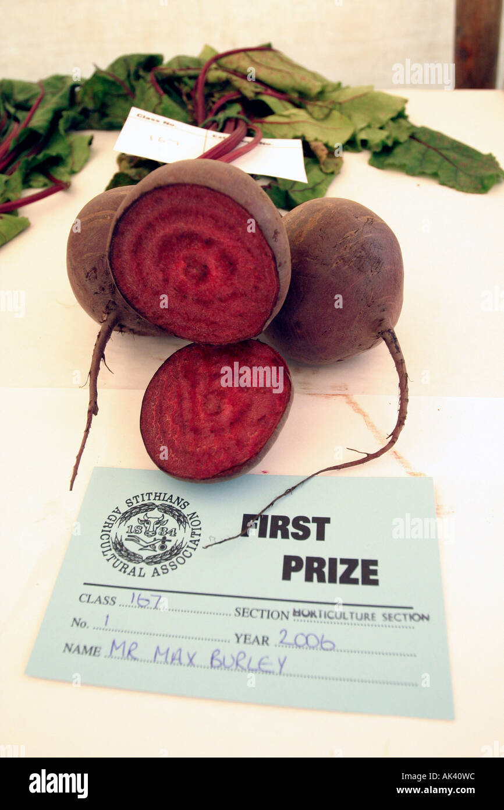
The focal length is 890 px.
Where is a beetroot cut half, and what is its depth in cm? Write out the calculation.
Pixel: (201, 253)
Endpoints: (141, 182), (263, 327)
Size in pixels = √((263 - 141)² + (327 - 182)²) = 189 px
Actual size ≈ 7.4 cm
Distance from the camera = focal length × actual size / size in pixels = 890 × 7.4 / 189 = 34.8 cm
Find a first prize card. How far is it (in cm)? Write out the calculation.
Pixel: (255, 594)
Endpoints: (58, 584), (443, 606)
Size in pixels = √((443 - 58)² + (606 - 584)²) = 386 px
Actual size ≈ 14.3 cm
Distance from the camera = focal length × actual size / size in pixels = 890 × 14.3 / 386 = 33.0 cm
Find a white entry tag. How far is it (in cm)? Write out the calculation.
Pixel: (201, 139)
Endpoints: (120, 131), (303, 164)
Size in pixels = √((303 - 120)² + (164 - 131)²) = 186 px
Actual size ≈ 10.9 cm
Distance from the camera = focal length × actual size / size in pixels = 890 × 10.9 / 186 = 52.2 cm
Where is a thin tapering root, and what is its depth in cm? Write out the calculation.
Pixel: (368, 456)
Endpoints: (209, 546), (407, 373)
Size in pixels = √((407 - 209)² + (546 - 373)²) = 263 px
Actual size ≈ 10.8 cm
Distance from the camera = focal length × actual size / size in pixels = 890 × 10.8 / 263 = 36.5 cm
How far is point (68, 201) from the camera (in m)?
0.55
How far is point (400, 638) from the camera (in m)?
0.32
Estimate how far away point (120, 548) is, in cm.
34.7
